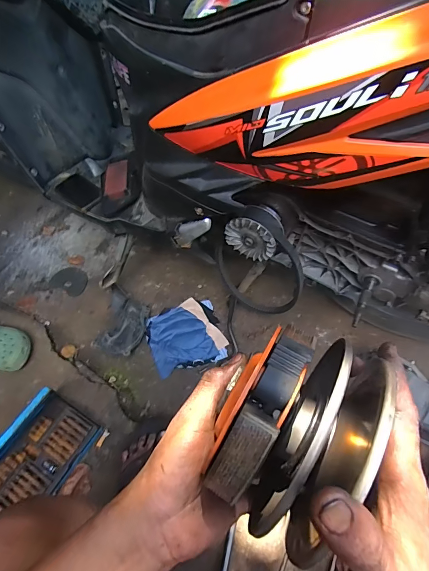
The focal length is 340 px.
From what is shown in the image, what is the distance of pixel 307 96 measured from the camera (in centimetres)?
36.8

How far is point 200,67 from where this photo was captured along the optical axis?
459mm

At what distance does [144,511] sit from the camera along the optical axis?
0.695 feet

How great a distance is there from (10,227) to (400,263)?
4.222 ft

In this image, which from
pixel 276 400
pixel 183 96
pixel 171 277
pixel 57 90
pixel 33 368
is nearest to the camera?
pixel 276 400

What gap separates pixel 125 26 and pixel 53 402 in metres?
0.800

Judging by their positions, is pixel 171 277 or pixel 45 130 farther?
pixel 171 277

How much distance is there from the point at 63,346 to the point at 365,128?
3.033 ft

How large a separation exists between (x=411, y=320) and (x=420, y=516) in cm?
74.3

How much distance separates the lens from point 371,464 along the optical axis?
164 mm

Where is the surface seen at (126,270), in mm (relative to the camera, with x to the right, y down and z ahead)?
(-281, -48, 1107)

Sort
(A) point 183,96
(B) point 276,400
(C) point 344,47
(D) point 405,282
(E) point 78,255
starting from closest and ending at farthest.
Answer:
(B) point 276,400 < (C) point 344,47 < (A) point 183,96 < (D) point 405,282 < (E) point 78,255

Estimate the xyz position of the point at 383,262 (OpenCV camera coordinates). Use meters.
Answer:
(0.321, -0.043, 0.653)

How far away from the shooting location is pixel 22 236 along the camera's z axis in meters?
1.243

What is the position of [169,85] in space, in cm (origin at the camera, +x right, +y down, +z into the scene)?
(-6.7, -29.7, 51.0)

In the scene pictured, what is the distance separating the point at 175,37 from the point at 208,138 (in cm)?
13.7

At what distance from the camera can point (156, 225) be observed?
75.1 cm

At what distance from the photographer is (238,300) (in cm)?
94.7

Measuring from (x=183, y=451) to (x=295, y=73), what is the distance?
39.0 centimetres

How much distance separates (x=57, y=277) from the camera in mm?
1132

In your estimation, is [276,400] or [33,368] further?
[33,368]

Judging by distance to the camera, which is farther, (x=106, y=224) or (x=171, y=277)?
(x=171, y=277)

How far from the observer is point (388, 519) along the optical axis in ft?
0.597
